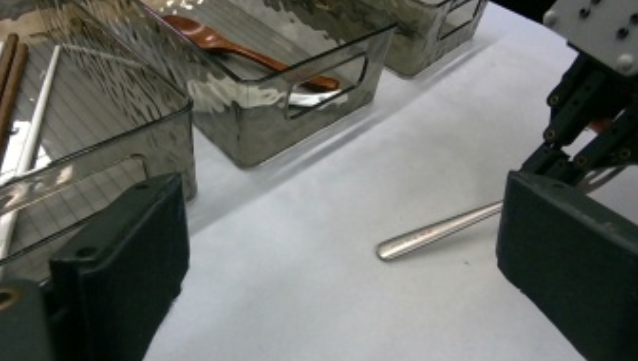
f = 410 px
please estimate depth for the point at column 179, row 118
Measure in cm.
=> 21.5
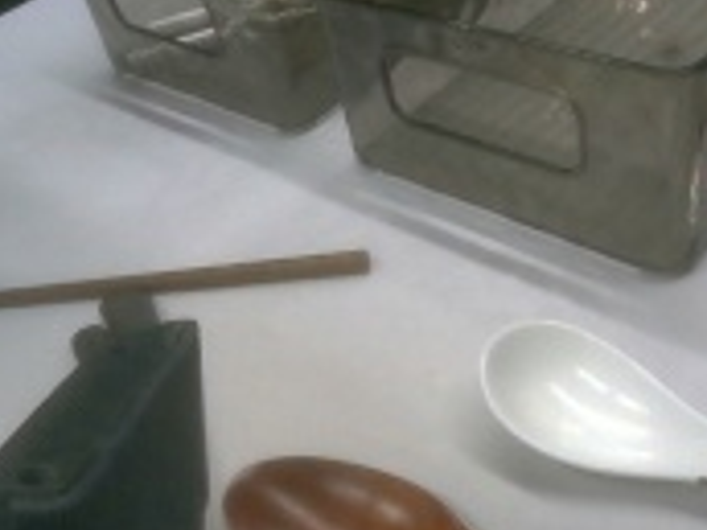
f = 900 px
please estimate depth for the point at column 552, row 359
Measure in cm.
=> 25.3
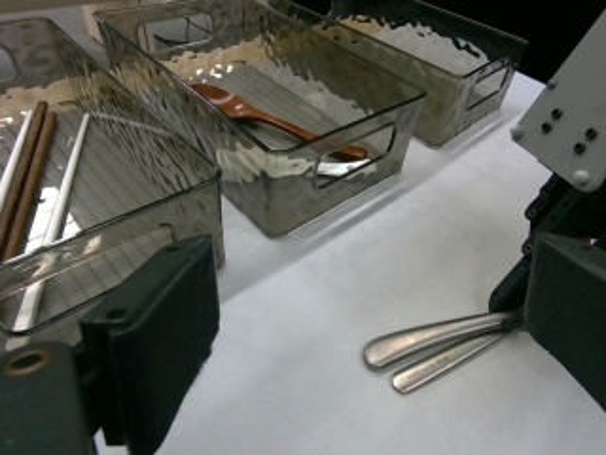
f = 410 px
please estimate depth for the point at column 290, row 258
Measure in cm.
=> 28.8
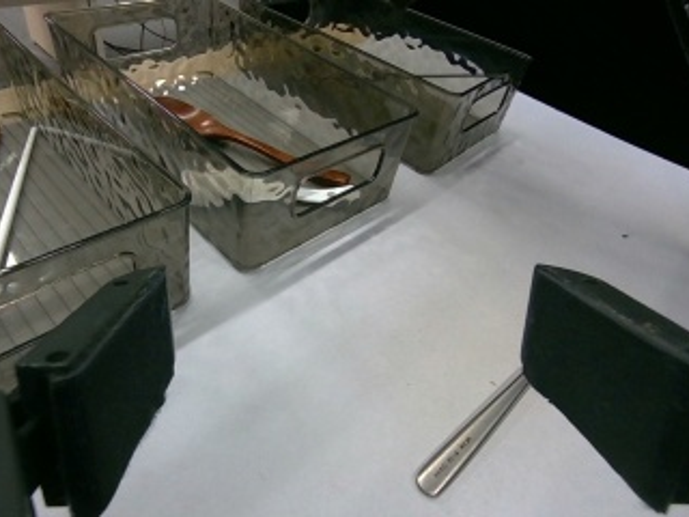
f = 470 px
please estimate depth for the point at column 237, row 72
Measure in cm.
=> 45.3
